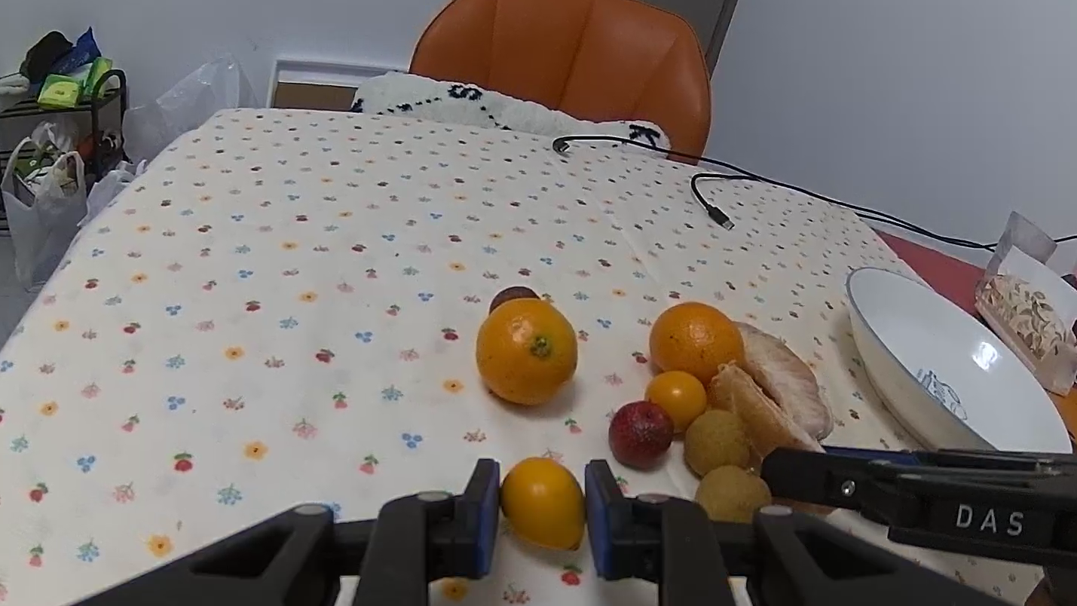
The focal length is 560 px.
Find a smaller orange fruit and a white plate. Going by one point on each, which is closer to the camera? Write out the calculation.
Smaller orange fruit: pixel (679, 393), depth ≈ 21.6 cm
White plate: pixel (938, 368), depth ≈ 33.7 cm
Comparison: 21.6 < 33.7
Closer to the camera: smaller orange fruit
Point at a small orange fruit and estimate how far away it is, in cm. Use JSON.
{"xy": [692, 338], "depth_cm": 23.0}
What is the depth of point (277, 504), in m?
0.154
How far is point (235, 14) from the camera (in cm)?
124.7
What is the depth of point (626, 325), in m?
0.284
